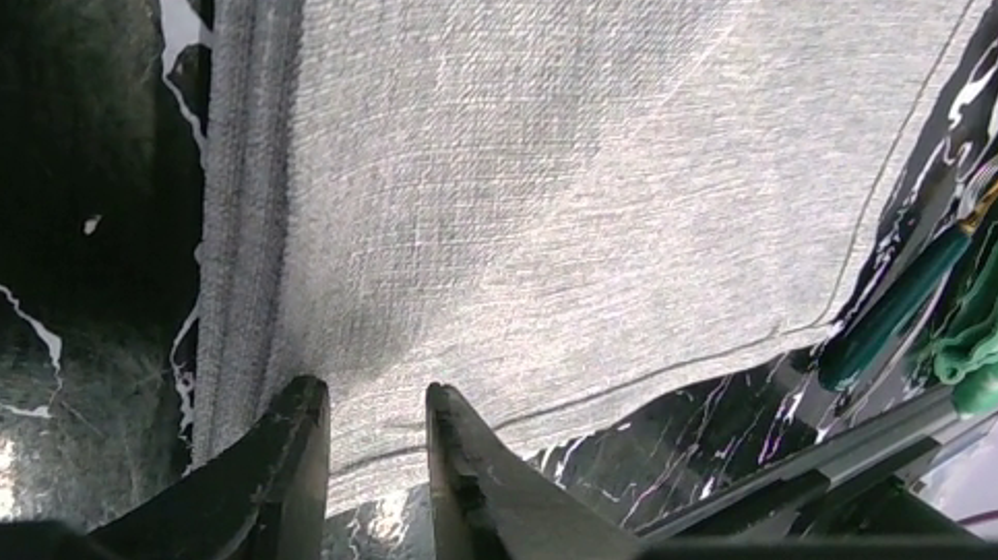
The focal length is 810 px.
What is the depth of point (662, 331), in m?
0.227
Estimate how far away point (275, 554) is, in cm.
8.6
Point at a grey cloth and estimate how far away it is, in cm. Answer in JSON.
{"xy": [583, 69], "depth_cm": 14.6}
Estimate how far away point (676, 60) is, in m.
0.157
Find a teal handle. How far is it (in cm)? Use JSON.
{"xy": [854, 350], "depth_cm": 33.4}
